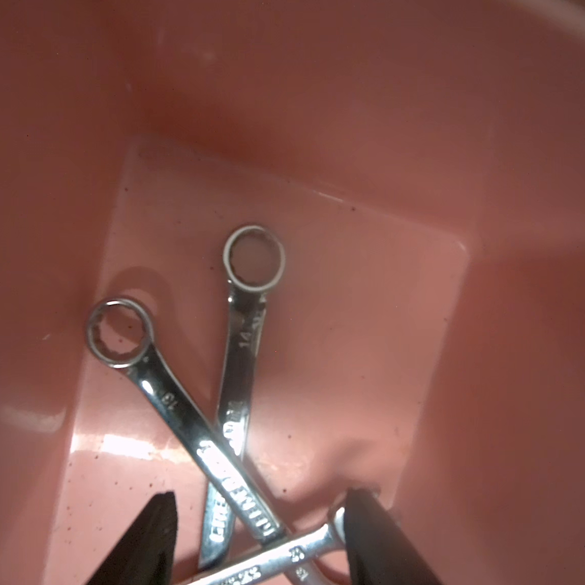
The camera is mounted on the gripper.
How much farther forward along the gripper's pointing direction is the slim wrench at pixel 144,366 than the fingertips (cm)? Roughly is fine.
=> Approx. 4 centimetres.
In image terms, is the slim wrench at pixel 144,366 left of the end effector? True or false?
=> True.
